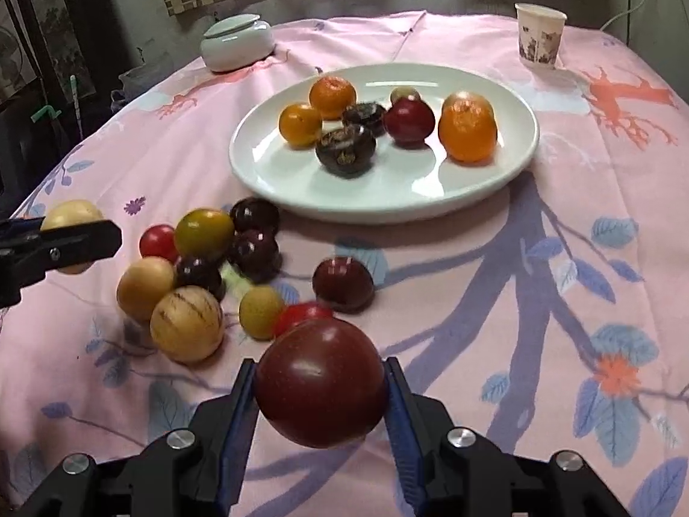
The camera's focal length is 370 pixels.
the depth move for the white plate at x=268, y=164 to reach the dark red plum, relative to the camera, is closer
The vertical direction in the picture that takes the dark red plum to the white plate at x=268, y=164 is up.
